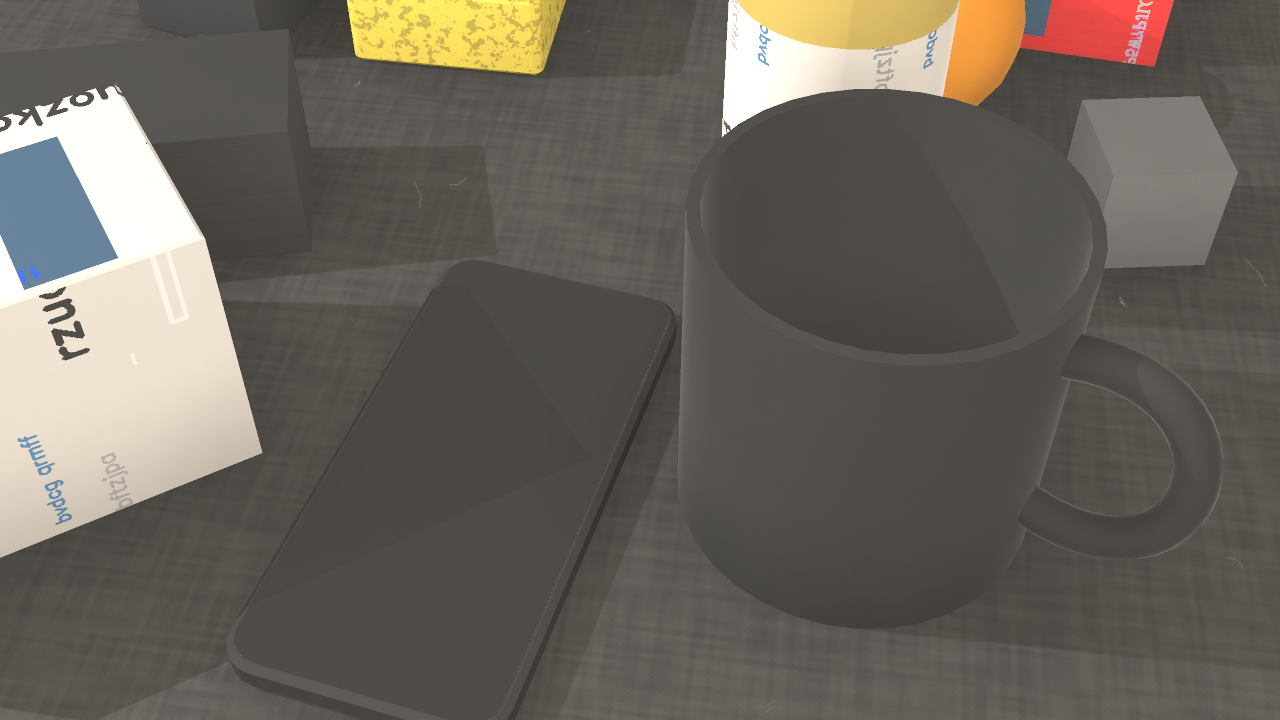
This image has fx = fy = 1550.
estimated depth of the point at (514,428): 39.0 centimeters
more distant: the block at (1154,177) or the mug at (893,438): the block
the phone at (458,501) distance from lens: 37.4 centimeters
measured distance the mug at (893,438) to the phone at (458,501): 11.6 centimeters
